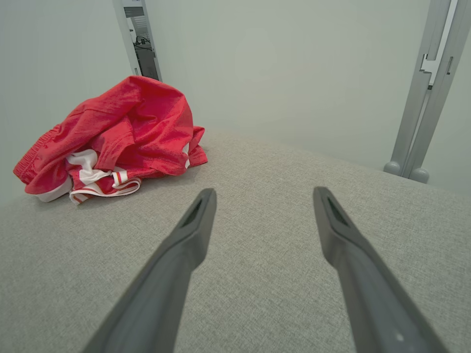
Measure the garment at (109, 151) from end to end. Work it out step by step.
Physical span ≈ 24.1 cm
Opposite edges: (33, 194), (189, 107)
Span in the image = √((189 - 33)² + (194 - 107)²) = 179 px
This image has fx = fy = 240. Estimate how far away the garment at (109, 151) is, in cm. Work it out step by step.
Depth = focal length × physical span / span in the image = 240 × 24.1 / 179 = 32.3 cm
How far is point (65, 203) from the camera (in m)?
0.34
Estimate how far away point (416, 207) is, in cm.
28.8
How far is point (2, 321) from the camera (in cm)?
20.7
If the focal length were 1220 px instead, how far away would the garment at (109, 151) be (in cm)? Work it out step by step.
Depth = focal length × physical span / span in the image = 1220 × 24.1 / 179 = 164.3 cm
